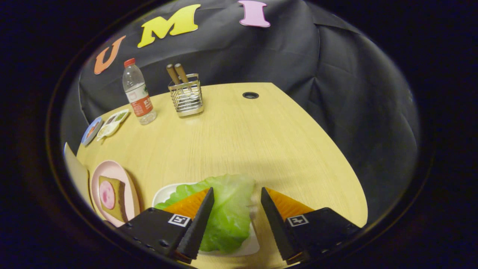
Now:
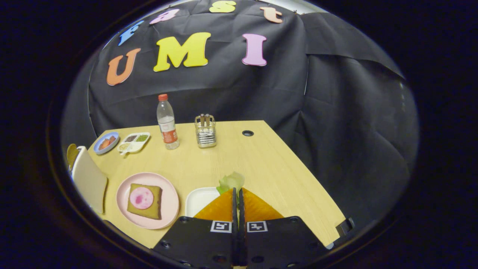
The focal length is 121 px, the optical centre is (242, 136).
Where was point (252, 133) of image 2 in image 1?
[256, 95]
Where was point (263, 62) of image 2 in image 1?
[266, 24]
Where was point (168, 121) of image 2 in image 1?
[135, 88]
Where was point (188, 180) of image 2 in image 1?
[154, 167]
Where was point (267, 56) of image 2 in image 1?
[271, 19]
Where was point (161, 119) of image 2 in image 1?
[130, 88]
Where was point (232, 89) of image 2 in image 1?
[229, 50]
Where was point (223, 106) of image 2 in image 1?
[218, 69]
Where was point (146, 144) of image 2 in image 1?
[123, 123]
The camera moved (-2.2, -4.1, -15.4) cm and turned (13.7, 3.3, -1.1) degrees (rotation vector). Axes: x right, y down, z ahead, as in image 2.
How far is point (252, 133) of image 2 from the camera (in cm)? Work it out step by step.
Match in image 1: (256, 95)
Lens distortion: too large to triangulate
Estimated depth ≈ 56.5 cm
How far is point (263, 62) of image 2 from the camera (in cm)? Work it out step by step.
Match in image 1: (266, 24)
Lens distortion: too large to triangulate
Estimated depth ≈ 63.7 cm
